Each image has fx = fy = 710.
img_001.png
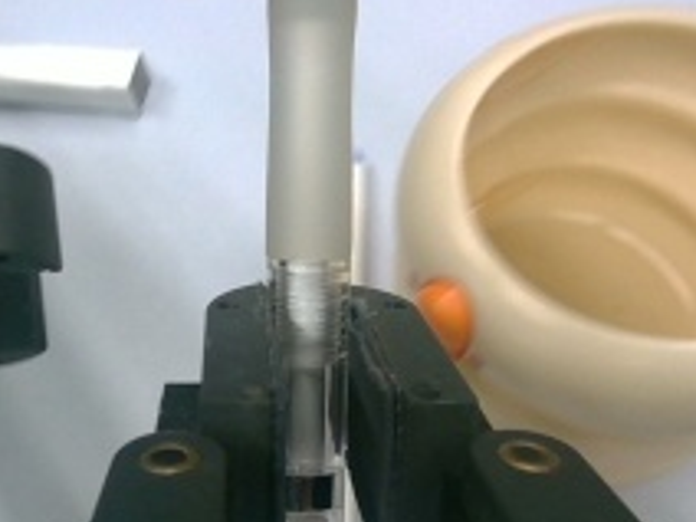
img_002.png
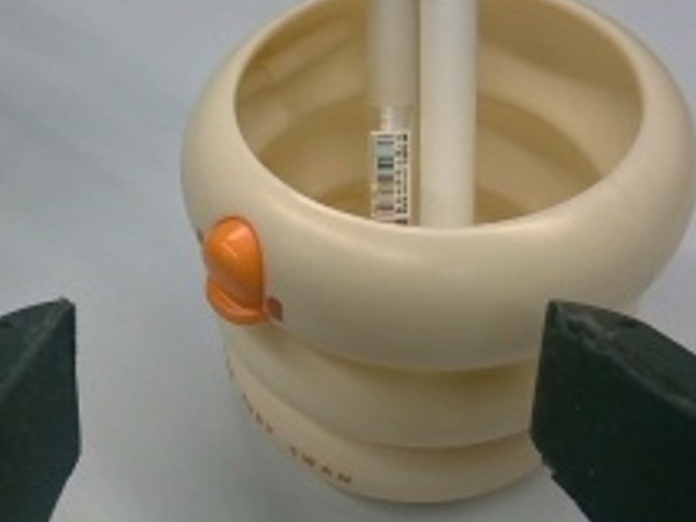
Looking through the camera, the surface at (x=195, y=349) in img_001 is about twenty-five centimetres away.
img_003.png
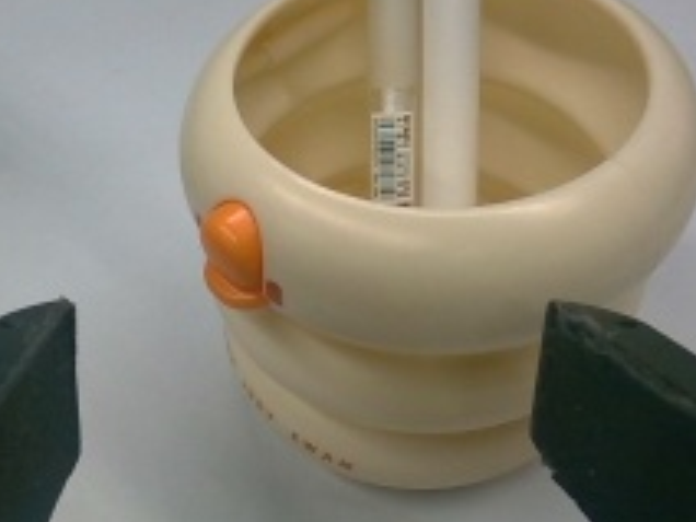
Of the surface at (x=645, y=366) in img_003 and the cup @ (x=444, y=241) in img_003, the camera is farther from the cup @ (x=444, y=241) in img_003.
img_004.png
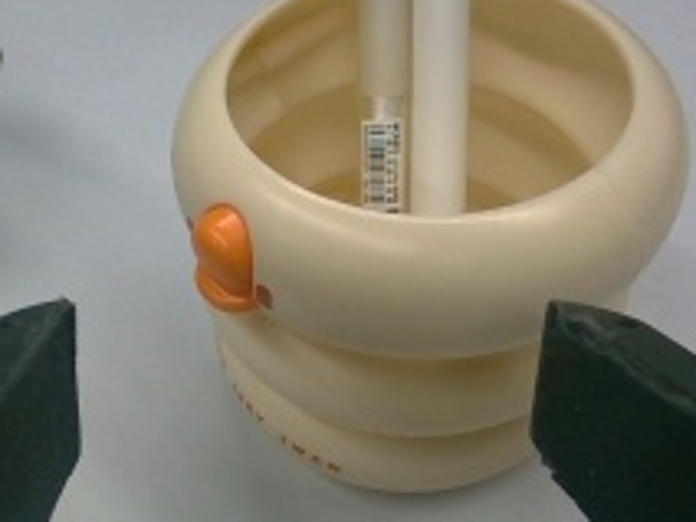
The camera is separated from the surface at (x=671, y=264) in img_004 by twenty-four centimetres.
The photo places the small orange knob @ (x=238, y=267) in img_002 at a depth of thirteen centimetres.
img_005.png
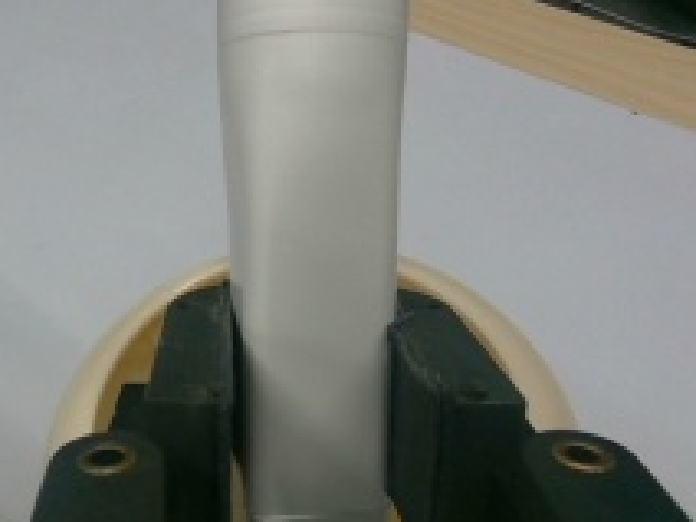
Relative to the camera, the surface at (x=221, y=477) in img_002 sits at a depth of nineteen centimetres.
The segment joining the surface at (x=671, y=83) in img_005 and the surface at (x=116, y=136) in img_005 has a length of twenty-eight centimetres.
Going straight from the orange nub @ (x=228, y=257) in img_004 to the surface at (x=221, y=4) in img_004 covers twenty-five centimetres.
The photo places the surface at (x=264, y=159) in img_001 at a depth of twenty-eight centimetres.
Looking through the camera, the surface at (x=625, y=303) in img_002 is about thirteen centimetres away.
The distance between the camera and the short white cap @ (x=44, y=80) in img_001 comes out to twenty-eight centimetres.
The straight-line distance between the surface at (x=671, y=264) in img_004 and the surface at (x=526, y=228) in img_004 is fourteen centimetres.
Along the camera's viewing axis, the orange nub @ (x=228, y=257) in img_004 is thirteen centimetres out.
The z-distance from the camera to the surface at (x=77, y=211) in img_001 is twenty-eight centimetres.
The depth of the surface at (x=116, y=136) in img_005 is thirty-four centimetres.
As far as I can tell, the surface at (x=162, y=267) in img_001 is twenty-six centimetres from the camera.
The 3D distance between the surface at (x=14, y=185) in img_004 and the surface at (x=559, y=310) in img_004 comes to twenty-three centimetres.
